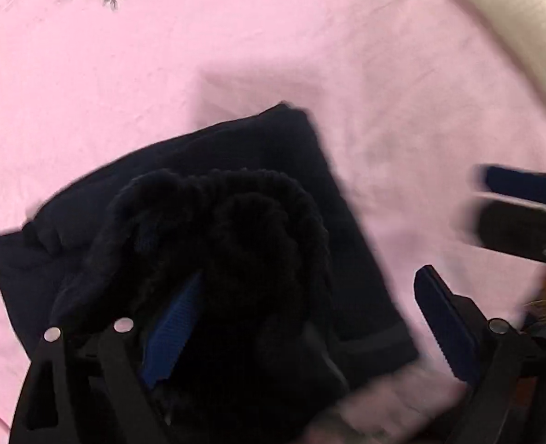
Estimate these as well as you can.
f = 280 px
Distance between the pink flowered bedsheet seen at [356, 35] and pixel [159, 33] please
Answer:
22.7 centimetres
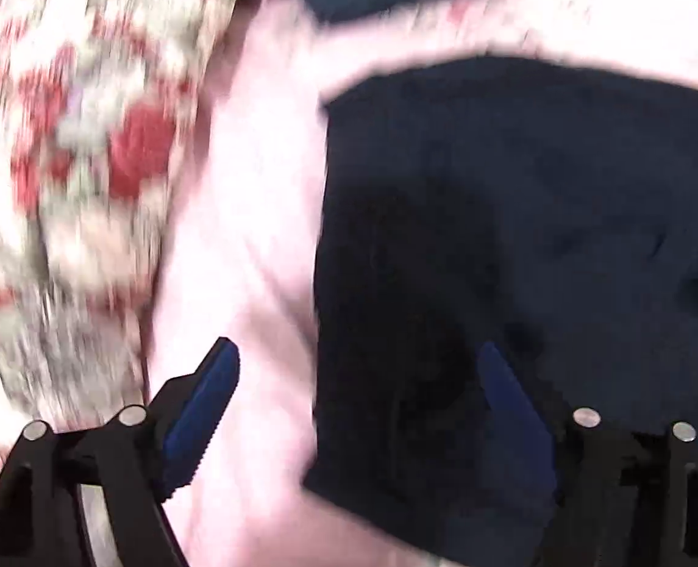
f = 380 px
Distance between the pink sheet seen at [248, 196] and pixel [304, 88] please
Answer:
11.5 centimetres
